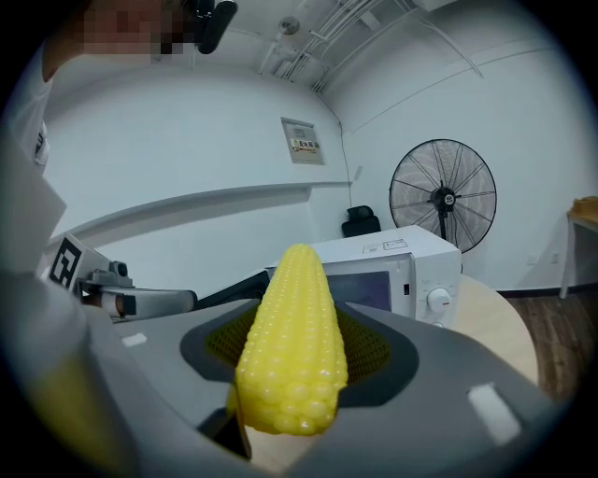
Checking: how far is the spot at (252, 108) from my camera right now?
1.033 meters
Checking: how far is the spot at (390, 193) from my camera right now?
0.838 meters
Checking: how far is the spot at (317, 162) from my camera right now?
1.421 meters
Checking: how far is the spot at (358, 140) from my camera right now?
1.492 meters
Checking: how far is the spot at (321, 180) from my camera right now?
1.387 meters
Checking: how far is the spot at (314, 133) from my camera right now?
1.454 meters
